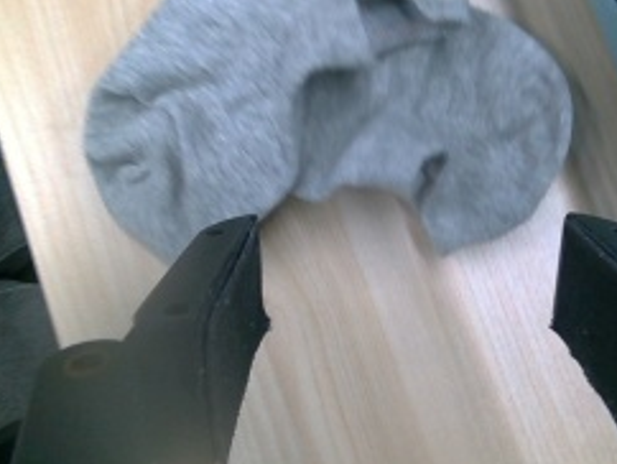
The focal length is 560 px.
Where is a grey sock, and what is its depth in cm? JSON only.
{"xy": [332, 80], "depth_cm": 18.1}
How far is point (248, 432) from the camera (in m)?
0.187
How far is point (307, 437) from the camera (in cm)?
18.6
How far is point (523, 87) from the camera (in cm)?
18.1
